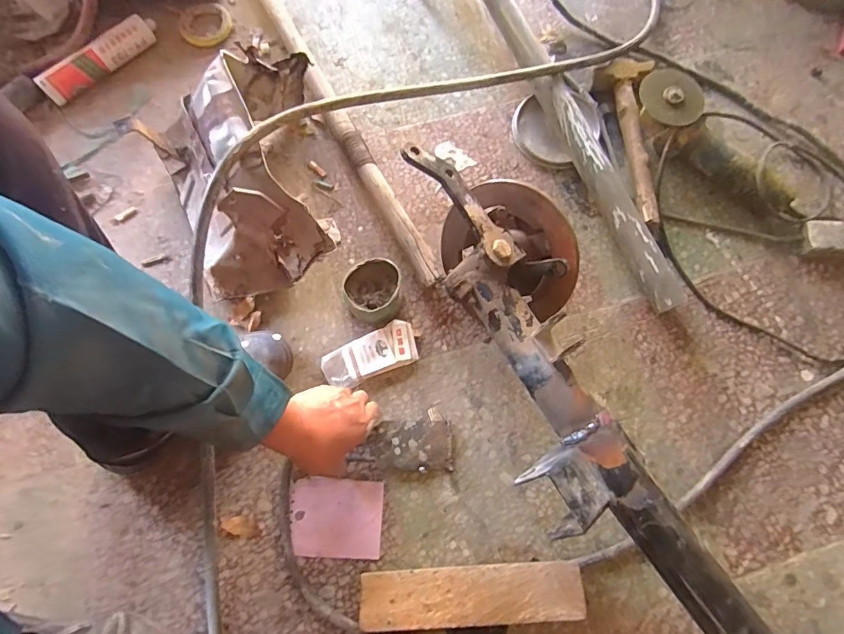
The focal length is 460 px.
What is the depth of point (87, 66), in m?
0.765
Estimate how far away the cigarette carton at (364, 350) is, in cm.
66.6
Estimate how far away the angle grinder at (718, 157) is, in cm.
73.3
